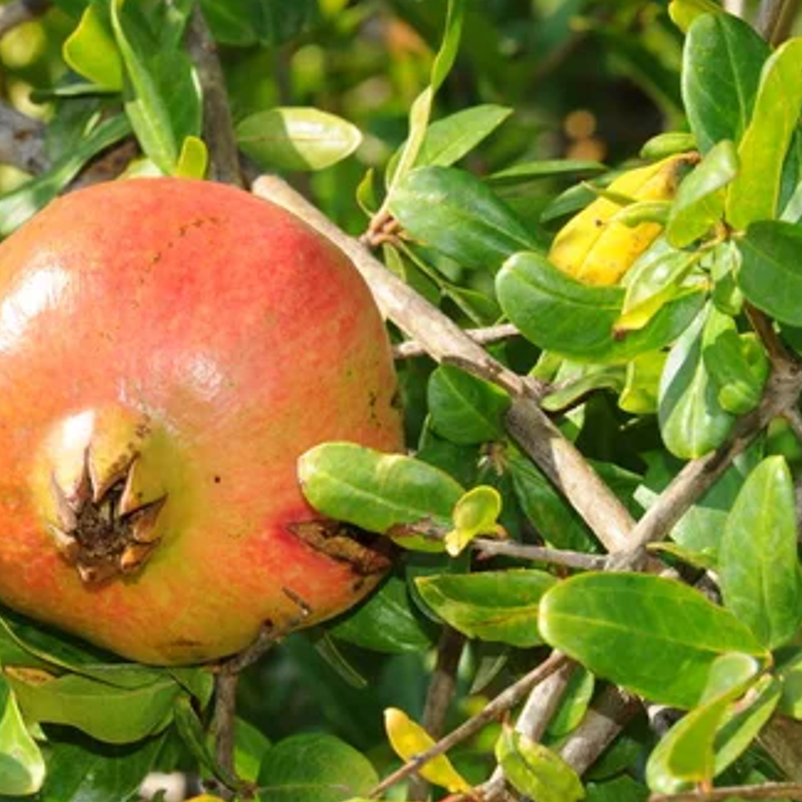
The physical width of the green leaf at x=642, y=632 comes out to 0.8 inches.
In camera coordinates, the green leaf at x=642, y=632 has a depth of 20.9 inches.
